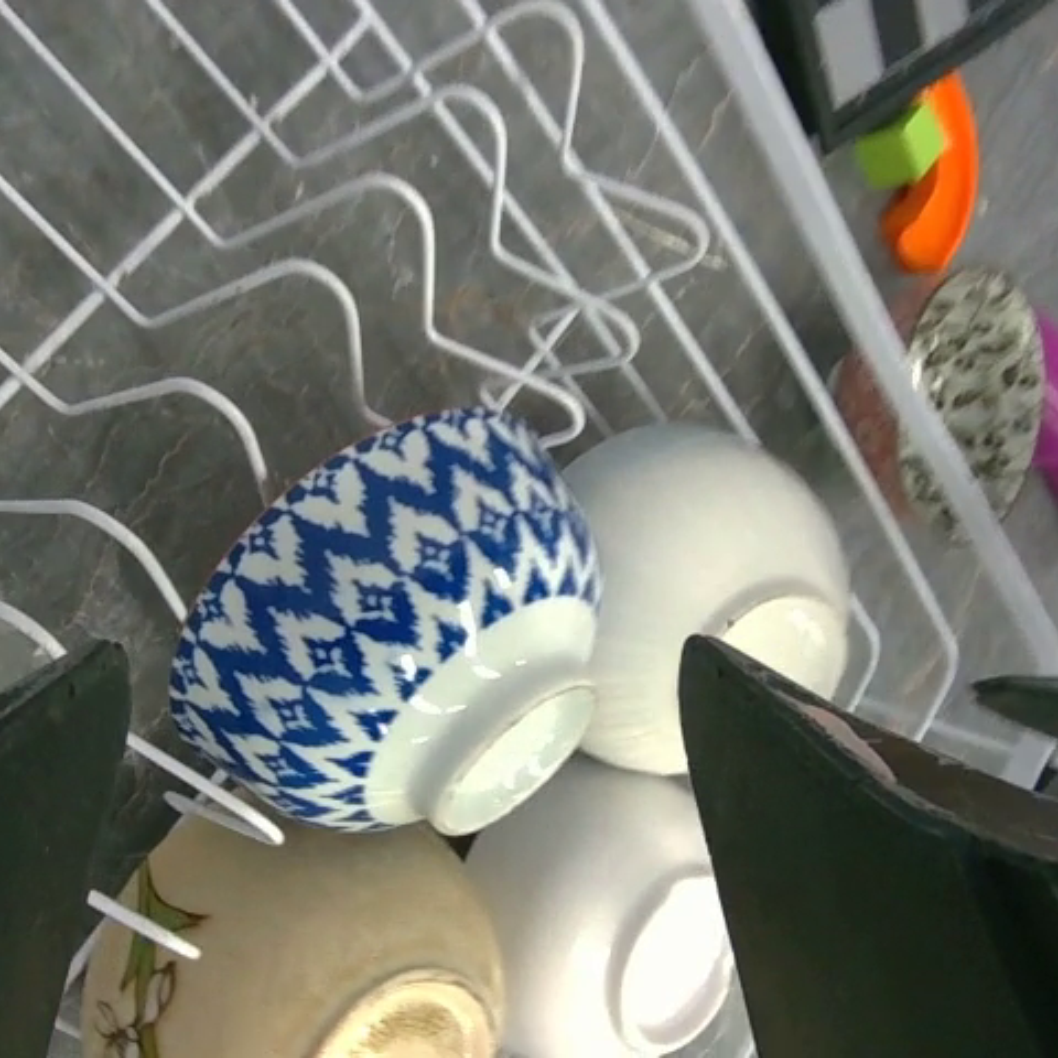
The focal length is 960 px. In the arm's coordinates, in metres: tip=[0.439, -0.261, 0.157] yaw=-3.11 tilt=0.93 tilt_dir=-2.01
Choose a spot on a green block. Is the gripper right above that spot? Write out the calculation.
Green block: at (900, 148)
Spot straight below the gripper: (268, 604)
Gap right in the picture ≈ 0.324 m
Gap up in the picture ≈ 0.158 m
Picture right, in the arm's axes = (cos(yaw), sin(yaw)) = (cos(-3.11), sin(-3.11)) = (-1.000, -0.032)
Picture up, in the arm's axes = (-sin(yaw), cos(yaw)) = (0.032, -1.000)
Move = gap right * picture right + gap up * picture up = 0.324 * (-1.000, -0.032) + 0.158 * (0.032, -1.000) = (-0.319, -0.168) m
Goal = tip + move = (0.439, -0.261) + (-0.319, -0.168) = (0.120, -0.429) m
Length of the move = sqrt((-0.319)^2 + (-0.168)^2) = 0.361 m
Lined up (within 0.02 m)? 0.361 >= 0.02, so no
